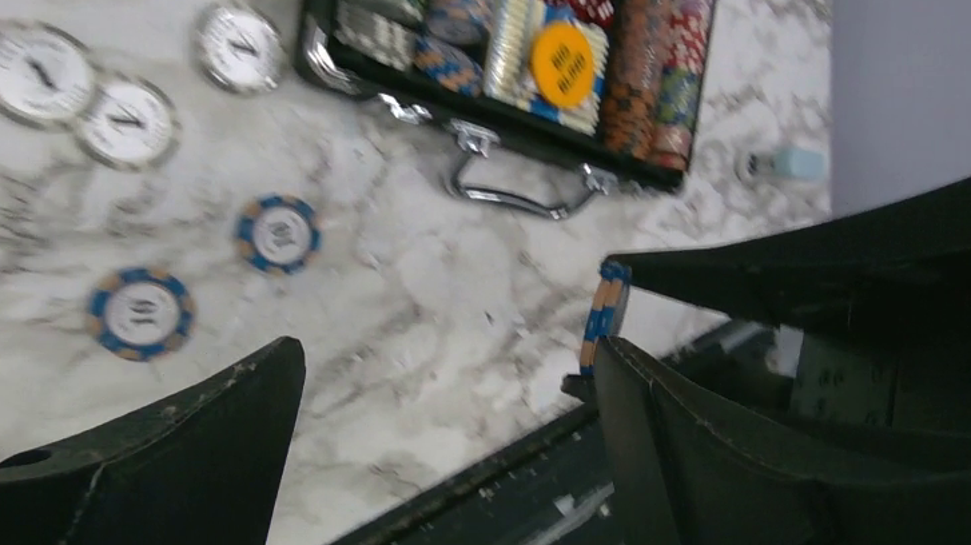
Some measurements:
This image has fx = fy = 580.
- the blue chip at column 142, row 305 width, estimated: 4.2 centimeters.
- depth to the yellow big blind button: 33.9 centimeters.
